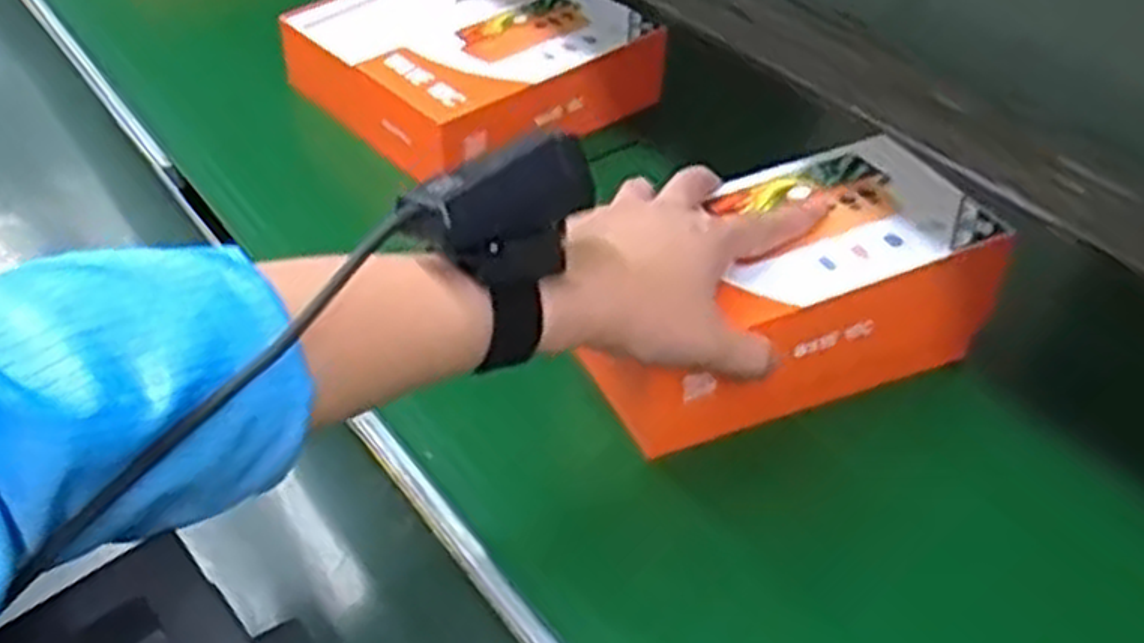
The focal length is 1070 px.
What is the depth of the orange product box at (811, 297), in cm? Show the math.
Edge pixels: (577, 359), (1003, 224)
Actual span ≈ 22.0 cm
Apparent span = √((1003 − 577)² + (359 − 224)²) = 447 px
Distance = focal length × actual span ÷ apparent span = 1070 × 22.0 ÷ 447 = 52.7 cm
